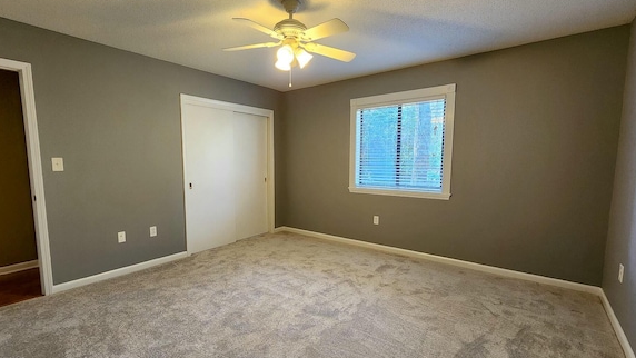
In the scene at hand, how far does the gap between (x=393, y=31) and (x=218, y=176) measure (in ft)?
9.20

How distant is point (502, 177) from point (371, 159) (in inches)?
60.4

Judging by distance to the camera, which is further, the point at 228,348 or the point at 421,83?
the point at 421,83

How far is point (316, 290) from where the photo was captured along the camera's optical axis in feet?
8.96

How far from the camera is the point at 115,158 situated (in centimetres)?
296

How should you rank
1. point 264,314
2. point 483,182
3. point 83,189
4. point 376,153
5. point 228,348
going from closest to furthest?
point 228,348 → point 264,314 → point 83,189 → point 483,182 → point 376,153

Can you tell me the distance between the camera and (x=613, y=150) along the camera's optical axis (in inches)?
104

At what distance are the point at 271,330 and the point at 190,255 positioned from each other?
207cm

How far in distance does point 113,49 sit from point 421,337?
3.80m

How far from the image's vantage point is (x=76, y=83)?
8.76 feet

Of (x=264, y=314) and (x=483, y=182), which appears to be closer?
(x=264, y=314)

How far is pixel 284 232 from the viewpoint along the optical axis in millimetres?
4898

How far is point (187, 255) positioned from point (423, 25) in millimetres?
3584

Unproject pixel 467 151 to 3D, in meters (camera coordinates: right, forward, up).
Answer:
(1.65, 3.34, 0.30)

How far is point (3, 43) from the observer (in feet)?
7.48

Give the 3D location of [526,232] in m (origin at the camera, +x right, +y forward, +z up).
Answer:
(2.10, 3.06, -0.55)

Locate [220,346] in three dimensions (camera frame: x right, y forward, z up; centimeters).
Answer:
(-64, 188, -110)

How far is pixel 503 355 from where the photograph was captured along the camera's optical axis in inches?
73.8

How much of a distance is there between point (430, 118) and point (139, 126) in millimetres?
3349

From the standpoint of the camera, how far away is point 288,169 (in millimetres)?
4930

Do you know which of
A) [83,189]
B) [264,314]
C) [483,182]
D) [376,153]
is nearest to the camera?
[264,314]

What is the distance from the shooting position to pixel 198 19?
7.65ft

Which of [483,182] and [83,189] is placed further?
[483,182]
